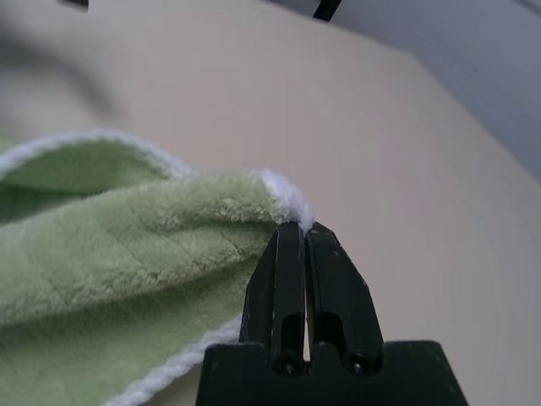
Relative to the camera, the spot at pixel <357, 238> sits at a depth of 36.9 cm.
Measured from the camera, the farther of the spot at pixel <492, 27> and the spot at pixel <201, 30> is the spot at pixel <492, 27>.
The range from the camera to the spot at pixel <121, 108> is 32.5 cm.
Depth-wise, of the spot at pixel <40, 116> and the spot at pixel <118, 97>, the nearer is the spot at pixel <40, 116>.
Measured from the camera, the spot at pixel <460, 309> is 37.5 cm away.
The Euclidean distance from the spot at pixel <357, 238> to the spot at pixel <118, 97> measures 29.3 cm.
